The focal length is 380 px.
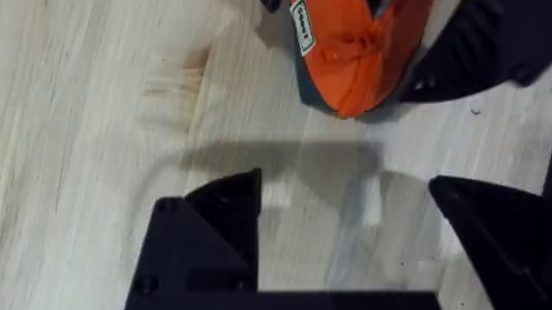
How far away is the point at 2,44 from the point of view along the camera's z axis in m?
0.314

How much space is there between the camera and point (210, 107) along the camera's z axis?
12.25 inches

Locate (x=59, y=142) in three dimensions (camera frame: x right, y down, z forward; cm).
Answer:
(-18.1, -1.0, 31.0)

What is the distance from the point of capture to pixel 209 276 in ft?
0.392

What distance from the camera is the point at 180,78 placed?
0.312 meters

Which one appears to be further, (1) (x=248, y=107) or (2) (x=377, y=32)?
(1) (x=248, y=107)

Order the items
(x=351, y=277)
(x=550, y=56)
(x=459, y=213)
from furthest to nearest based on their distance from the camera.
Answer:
(x=351, y=277)
(x=459, y=213)
(x=550, y=56)

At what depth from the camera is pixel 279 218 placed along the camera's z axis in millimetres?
307

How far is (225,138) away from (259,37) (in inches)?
3.46

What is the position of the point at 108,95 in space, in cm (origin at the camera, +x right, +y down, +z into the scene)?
(-14.0, -4.9, 31.2)

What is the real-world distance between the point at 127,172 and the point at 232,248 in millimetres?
208

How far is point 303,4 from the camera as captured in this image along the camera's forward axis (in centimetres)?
26.6

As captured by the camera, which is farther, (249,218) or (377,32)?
(377,32)

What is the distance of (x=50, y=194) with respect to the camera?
0.308m

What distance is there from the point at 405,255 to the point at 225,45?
0.225 metres

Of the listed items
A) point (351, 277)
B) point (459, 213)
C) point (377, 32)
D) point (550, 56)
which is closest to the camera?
point (550, 56)

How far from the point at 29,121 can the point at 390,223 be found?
311 millimetres

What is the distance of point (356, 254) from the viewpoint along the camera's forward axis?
307mm

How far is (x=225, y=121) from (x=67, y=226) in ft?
0.516

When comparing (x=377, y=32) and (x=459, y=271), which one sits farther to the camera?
(x=459, y=271)

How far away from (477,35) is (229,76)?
19.7 centimetres

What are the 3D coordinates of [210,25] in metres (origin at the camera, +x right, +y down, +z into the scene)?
(-0.055, -0.108, 0.314)

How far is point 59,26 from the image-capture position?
0.314 m
